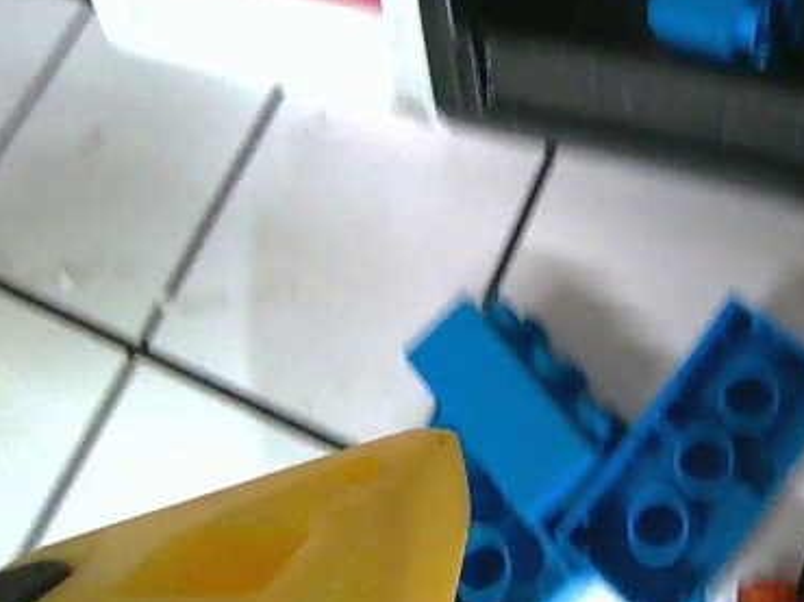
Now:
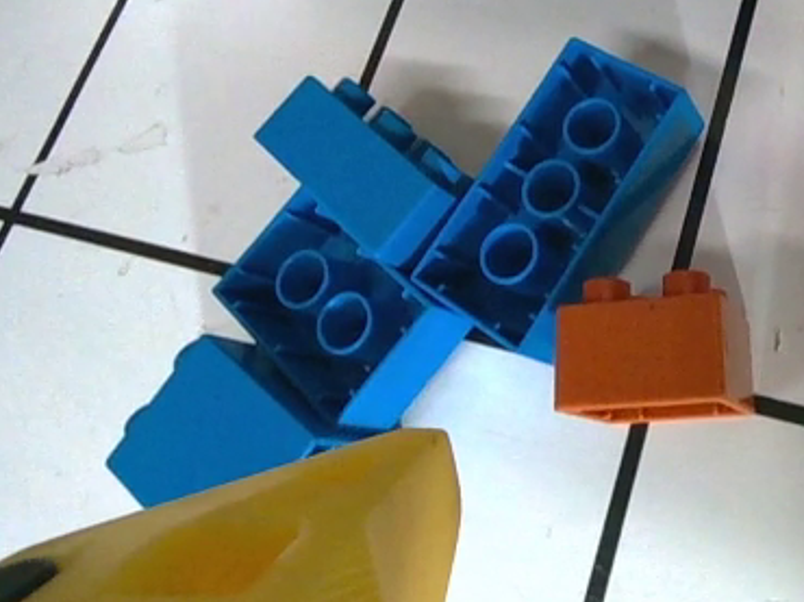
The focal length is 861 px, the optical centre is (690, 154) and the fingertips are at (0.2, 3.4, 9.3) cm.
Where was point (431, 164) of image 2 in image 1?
[584, 418]
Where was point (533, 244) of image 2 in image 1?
[683, 520]
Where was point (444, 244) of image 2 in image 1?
[591, 503]
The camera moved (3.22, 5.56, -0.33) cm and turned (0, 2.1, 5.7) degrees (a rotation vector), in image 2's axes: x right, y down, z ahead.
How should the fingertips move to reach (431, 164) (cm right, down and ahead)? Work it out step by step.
Same point in image 1: (584, 418)
Lens distortion: small
Without the rotation = (584, 418) rotated by (0, -2.1, -5.7) degrees = (579, 430)
Disparity in y = 430 − 164 = 266 px
Pixels from centre = 430 − 154 = 276 px
Depth = (focal length × move down − pixels from centre × move ahead) / disparity = (861 × 5.56 − 276 × (-0.33)) / 266 = (4787.16 − (-91.08)) / 266 = 4878.24 / 266 = 18.3 cm
Right of the camera = (x − centre x) × depth / focal length = (431 − 690) × 18.3 / 861 = -5.5 cm
Down from the camera = (y − centre y) × depth / focal length = (164 − 154) × 18.3 / 861 = 0.2 cm
From the fingertips = (right, down, depth) − fingertips = (-5.5, 0.2, 18.3) − (0.2, 3.4, 9.3) = (-5.7, -3.2, 9.0) cm
Is that point where the fingertips would close? no
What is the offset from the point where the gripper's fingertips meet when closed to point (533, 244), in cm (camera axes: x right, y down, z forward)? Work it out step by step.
Same point in image 1: (683, 520)
Lens distortion: small
Without the rotation = (683, 520) rotated by (0, -2.1, -5.7) degrees = (688, 521)
Disparity in y = 521 − 244 = 277 px
Pixels from centre = 521 − 154 = 367 px
Depth = (focal length × move down − pixels from centre × move ahead) / disparity = (861 × 5.56 − 367 × (-0.33)) / 277 = (4787.16 − (-121.11)) / 277 = 4908.27 / 277 = 17.7 cm
Right of the camera = (x − centre x) × depth / focal length = (533 − 690) × 17.7 / 861 = -3.2 cm
Down from the camera = (y − centre y) × depth / focal length = (244 − 154) × 17.7 / 861 = 1.9 cm
From the fingertips = (right, down, depth) − fingertips = (-3.2, 1.9, 17.7) − (0.2, 3.4, 9.3) = (-3.4, -1.5, 8.4) cm
Is that point where the fingertips would close? no
